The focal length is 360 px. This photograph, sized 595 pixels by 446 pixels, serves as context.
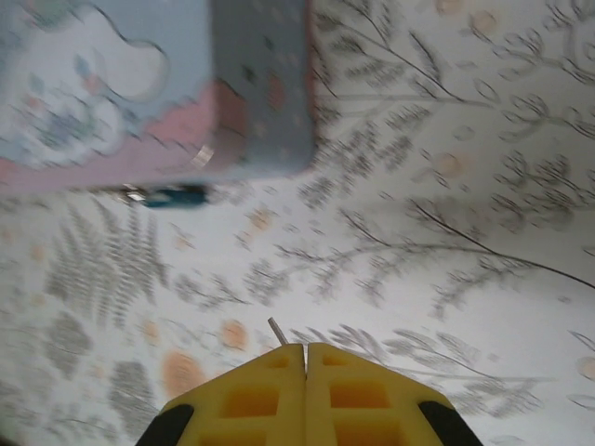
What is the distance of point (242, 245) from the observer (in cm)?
20.2

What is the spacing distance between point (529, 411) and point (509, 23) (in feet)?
0.481

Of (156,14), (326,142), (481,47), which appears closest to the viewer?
(156,14)

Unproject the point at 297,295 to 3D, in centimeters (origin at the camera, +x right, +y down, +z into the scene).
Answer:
(-0.1, 3.7, 18.6)

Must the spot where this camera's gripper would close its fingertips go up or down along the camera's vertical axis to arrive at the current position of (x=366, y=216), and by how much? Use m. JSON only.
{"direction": "up", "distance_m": 0.038}

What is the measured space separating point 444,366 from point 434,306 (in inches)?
1.02

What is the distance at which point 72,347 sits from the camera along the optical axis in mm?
296

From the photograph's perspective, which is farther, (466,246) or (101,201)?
(101,201)

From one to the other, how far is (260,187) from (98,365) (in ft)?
0.680

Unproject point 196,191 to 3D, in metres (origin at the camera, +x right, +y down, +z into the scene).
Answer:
(-0.059, -0.018, 0.206)

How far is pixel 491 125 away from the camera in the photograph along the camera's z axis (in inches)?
5.44

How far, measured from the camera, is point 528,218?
13.4 centimetres

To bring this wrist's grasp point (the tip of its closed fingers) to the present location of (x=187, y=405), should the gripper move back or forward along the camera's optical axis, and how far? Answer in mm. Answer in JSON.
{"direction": "back", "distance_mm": 29}

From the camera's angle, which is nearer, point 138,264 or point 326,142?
point 326,142

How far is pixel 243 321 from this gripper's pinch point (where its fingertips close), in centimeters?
11.8

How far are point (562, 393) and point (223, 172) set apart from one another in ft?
0.484

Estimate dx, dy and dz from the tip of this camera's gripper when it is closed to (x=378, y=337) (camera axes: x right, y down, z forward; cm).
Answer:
(3.5, 1.7, 7.2)

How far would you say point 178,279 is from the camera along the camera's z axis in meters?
0.228

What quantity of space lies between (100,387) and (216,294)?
0.151 meters

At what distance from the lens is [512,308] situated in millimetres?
138

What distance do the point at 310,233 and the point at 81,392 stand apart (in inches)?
10.03

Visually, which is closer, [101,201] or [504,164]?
[504,164]

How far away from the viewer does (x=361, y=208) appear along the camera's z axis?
0.166 metres

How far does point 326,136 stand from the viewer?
0.172 meters

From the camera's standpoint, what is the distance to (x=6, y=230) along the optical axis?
0.341 metres

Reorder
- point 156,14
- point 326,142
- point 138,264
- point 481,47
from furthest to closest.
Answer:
point 138,264 → point 326,142 → point 481,47 → point 156,14

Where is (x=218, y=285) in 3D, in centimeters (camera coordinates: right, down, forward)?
(-4.8, 3.7, 21.2)
